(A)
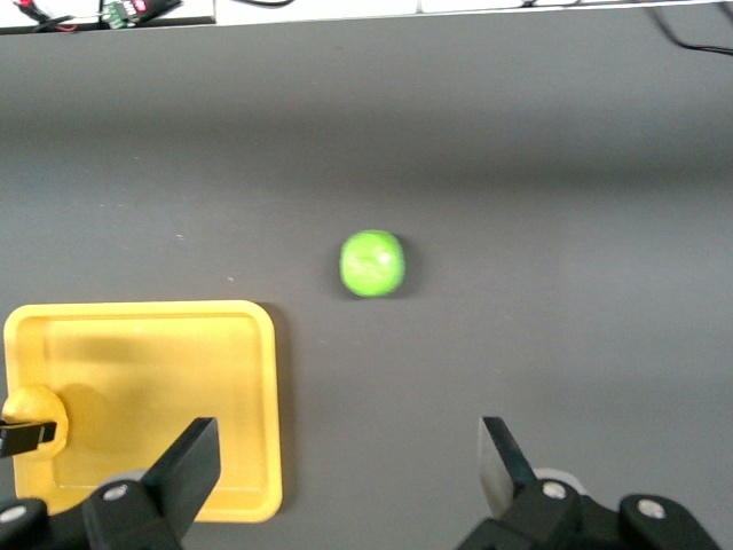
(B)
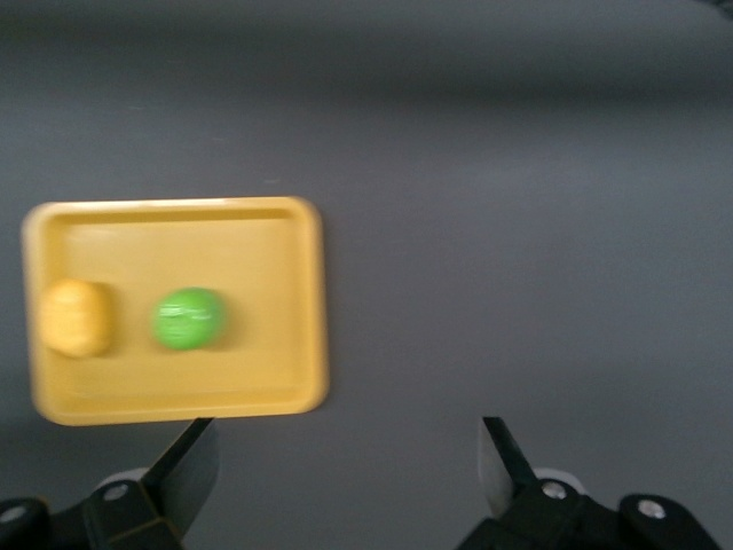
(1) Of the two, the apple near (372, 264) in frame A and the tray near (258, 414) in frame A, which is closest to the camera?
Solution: the apple
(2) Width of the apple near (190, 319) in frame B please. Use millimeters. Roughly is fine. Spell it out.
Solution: eighty millimetres
